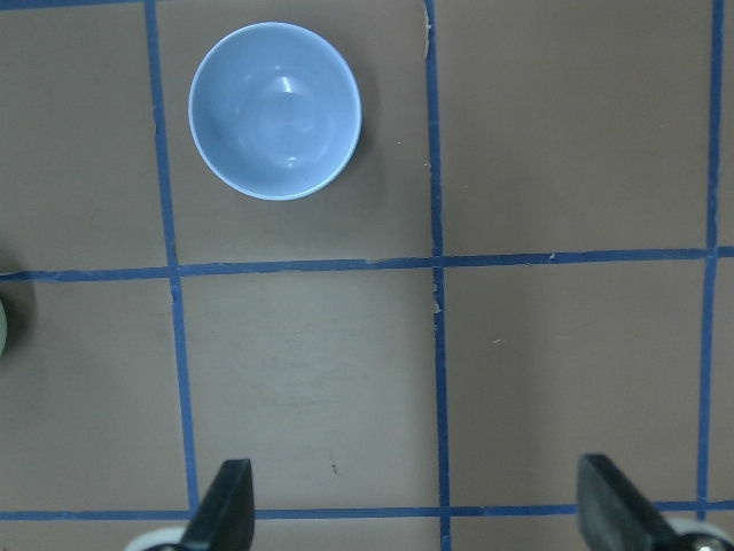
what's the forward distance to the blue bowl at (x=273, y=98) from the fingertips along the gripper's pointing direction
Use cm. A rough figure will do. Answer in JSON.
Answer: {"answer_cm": 32}
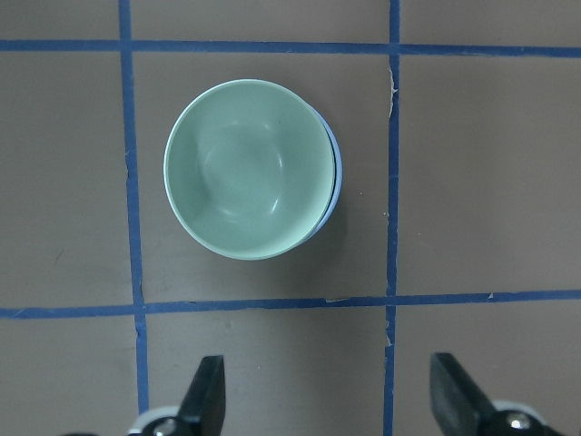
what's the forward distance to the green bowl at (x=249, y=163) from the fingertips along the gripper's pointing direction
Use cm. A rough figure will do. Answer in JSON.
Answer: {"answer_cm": 23}
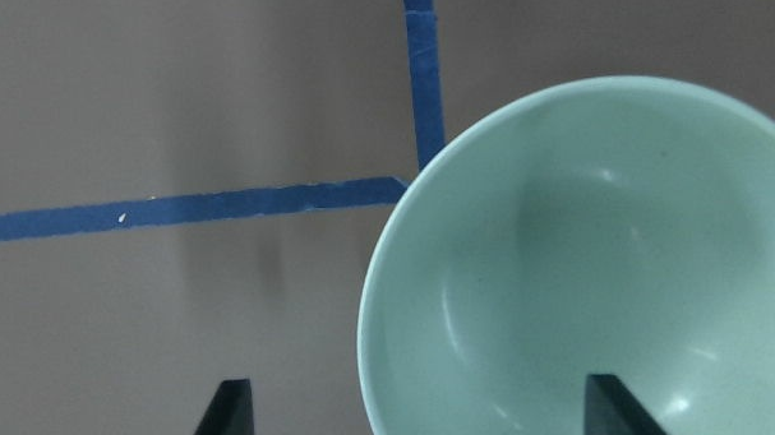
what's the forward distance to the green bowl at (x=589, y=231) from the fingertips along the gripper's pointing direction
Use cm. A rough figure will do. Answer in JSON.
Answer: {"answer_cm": 4}
